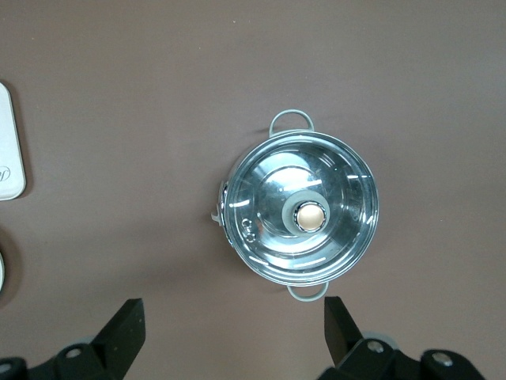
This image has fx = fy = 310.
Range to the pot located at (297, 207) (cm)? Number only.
42.4
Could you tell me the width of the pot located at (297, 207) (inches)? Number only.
9.8
